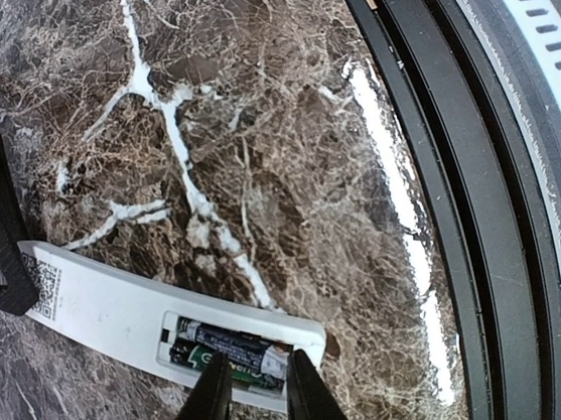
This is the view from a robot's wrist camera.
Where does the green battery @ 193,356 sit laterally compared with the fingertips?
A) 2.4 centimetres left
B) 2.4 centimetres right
A) 2.4 centimetres left

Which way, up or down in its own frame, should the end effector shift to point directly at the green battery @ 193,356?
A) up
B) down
B) down

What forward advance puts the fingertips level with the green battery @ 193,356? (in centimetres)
1.9 centimetres

